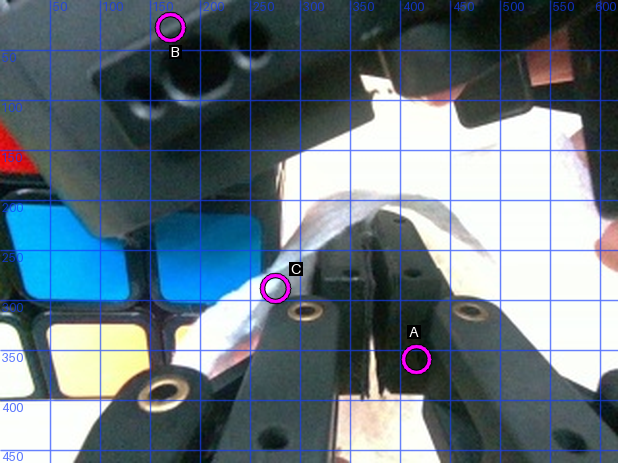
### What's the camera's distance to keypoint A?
approx. 9.1 cm

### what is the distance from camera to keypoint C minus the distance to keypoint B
approx. 5.9 cm

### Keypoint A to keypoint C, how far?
approx. 3.5 cm

